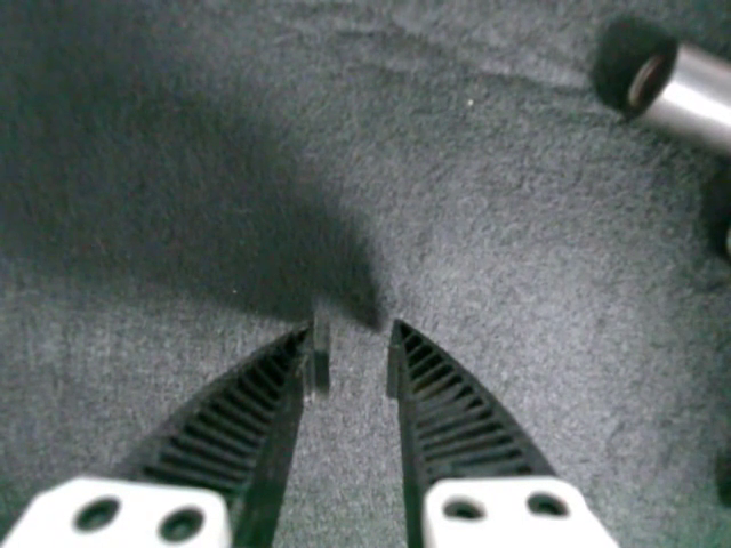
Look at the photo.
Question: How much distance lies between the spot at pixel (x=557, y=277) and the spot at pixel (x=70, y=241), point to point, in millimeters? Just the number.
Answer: 125

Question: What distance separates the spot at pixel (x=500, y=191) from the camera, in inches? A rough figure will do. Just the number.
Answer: 5

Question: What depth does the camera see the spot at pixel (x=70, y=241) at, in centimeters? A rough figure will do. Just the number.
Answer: 13

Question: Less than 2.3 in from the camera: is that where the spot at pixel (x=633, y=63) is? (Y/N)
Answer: N

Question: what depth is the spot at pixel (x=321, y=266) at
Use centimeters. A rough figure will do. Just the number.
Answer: 13

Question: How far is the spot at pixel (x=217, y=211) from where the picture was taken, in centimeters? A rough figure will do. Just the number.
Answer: 13

